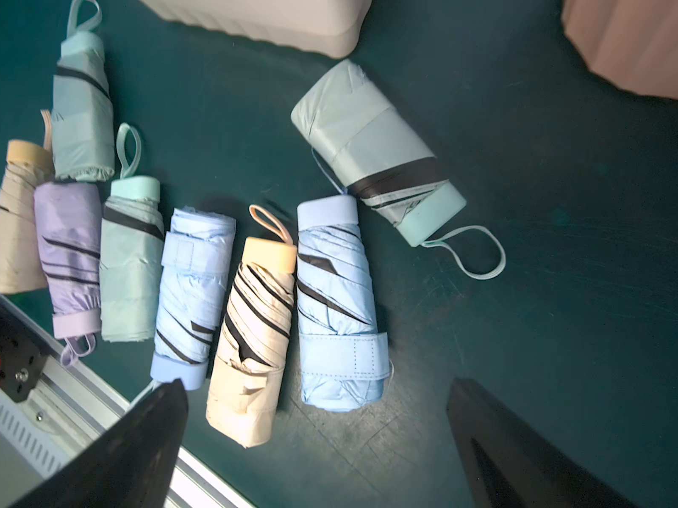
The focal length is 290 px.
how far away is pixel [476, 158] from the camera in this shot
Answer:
It's about 25.5 cm away.
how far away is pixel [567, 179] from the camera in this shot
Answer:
It's about 24.3 cm away.
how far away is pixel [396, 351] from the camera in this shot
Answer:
It's about 25.8 cm away.
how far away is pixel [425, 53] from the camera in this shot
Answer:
It's about 26.5 cm away.
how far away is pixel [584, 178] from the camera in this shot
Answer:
It's about 24.2 cm away.
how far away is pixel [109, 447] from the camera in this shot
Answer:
It's about 6.0 cm away.
